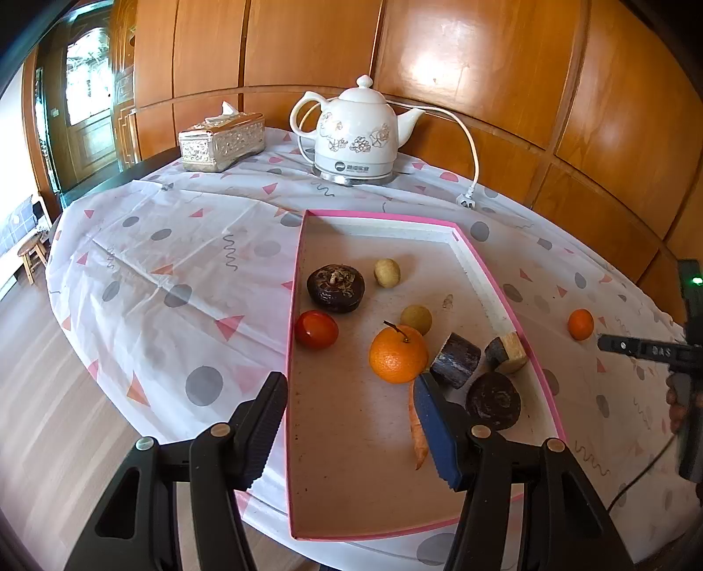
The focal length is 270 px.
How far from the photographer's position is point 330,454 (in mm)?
147

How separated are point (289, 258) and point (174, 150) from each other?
666mm

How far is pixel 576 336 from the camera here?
0.244m

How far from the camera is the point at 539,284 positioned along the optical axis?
1.019 feet

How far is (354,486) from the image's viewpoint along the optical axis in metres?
0.134

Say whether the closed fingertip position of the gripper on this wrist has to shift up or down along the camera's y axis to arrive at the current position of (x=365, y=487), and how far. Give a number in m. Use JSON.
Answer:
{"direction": "down", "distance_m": 0.073}

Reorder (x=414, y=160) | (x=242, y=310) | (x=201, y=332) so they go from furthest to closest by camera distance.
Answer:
1. (x=414, y=160)
2. (x=242, y=310)
3. (x=201, y=332)

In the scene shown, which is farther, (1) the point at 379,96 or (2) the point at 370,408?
(1) the point at 379,96

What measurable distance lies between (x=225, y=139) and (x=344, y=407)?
1.691ft

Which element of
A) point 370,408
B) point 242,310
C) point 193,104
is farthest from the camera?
point 193,104

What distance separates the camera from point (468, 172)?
46.6 centimetres

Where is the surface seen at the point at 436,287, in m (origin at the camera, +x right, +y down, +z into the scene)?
(0.088, -0.019, 0.264)

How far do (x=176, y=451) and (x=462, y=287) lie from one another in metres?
0.278

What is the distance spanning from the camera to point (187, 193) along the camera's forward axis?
369 mm

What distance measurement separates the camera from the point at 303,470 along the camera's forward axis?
13.8 cm

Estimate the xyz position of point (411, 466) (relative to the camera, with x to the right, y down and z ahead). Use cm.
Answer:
(3.9, 10.1, 14.6)

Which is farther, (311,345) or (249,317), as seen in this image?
(249,317)

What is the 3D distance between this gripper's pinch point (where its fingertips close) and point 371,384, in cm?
5.9

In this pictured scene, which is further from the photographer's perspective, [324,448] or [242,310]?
[242,310]

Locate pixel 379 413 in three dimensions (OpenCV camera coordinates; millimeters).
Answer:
(20, 71, 169)

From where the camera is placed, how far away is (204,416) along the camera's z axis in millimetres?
154

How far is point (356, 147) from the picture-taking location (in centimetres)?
37.7

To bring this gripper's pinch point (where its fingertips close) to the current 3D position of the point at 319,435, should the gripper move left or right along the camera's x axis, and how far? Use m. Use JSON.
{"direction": "left", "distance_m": 0.019}

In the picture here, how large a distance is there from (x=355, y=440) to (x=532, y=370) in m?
0.149

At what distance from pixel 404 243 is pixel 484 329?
138 mm

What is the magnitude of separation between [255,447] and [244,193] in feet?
1.304

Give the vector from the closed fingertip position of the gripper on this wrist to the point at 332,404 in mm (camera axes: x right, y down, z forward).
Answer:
(-11, 30, 40)
